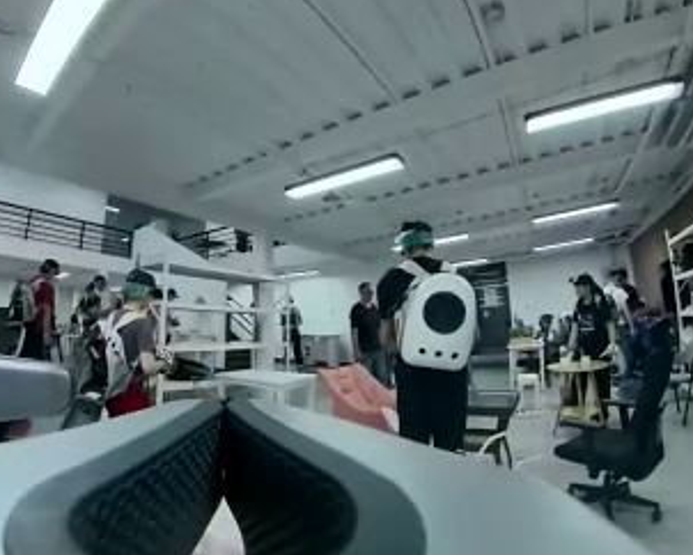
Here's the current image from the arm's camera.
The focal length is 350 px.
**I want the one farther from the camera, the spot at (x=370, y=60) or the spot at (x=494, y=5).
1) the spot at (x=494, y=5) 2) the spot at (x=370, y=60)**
2

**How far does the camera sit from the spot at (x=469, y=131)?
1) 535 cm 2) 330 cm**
2

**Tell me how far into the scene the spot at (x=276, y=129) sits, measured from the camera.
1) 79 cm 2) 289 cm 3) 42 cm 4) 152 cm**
2

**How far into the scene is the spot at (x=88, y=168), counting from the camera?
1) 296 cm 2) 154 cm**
1

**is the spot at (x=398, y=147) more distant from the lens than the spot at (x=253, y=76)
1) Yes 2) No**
1

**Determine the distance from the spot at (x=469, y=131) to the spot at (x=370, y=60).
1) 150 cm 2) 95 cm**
1

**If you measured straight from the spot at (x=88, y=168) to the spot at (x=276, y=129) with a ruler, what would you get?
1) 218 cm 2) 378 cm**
1

